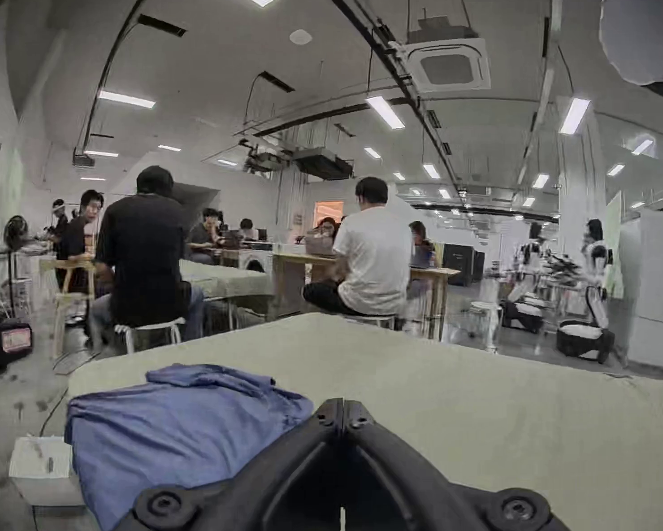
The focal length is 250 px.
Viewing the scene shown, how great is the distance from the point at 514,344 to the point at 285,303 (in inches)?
105.50

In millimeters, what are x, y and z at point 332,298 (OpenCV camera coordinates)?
(8, 205, 1602)

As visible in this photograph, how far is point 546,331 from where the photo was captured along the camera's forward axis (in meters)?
2.642

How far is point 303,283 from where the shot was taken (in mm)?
3123

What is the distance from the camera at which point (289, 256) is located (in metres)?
2.456

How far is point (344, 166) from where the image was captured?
721.7 centimetres

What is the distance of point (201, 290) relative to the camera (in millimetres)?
1528

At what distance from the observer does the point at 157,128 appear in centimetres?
563.2

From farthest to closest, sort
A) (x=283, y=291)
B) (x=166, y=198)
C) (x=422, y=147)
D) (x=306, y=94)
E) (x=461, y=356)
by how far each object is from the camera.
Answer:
1. (x=422, y=147)
2. (x=306, y=94)
3. (x=283, y=291)
4. (x=166, y=198)
5. (x=461, y=356)

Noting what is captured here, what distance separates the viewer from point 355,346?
92.9 centimetres

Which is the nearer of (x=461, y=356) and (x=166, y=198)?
(x=461, y=356)

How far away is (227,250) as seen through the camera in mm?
3189

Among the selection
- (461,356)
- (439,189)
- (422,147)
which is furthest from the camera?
(439,189)

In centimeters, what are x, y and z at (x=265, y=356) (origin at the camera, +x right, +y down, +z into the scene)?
(-21.7, 28.9, 77.4)

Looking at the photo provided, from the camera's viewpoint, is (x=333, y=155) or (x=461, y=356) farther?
(x=333, y=155)

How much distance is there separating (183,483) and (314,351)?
62.7cm

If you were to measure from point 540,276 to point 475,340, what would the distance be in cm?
149.2

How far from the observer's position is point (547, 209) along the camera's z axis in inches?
226.91

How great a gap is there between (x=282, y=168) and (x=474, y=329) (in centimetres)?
704.0

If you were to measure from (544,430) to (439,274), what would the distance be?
1397 mm

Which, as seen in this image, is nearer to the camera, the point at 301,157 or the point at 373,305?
the point at 373,305

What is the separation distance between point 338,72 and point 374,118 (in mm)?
2175

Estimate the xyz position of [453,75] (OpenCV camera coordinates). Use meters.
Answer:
(1.482, -2.474, 2.441)
